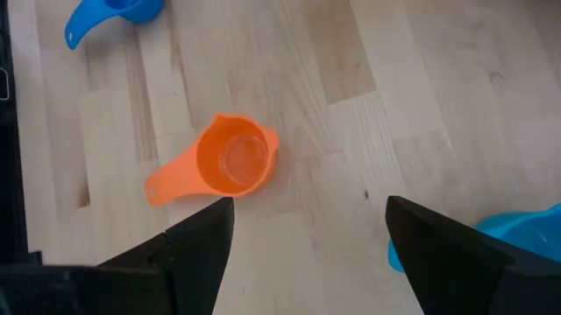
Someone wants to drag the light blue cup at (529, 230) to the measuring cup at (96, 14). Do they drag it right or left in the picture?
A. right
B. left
B. left
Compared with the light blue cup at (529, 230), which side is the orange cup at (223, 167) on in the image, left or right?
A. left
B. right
A. left
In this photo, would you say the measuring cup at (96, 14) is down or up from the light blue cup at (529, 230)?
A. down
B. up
B. up
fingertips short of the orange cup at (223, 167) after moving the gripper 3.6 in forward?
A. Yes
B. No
A. Yes
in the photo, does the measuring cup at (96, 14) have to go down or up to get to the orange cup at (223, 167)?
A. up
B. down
B. down
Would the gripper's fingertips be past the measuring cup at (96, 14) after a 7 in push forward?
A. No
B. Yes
A. No
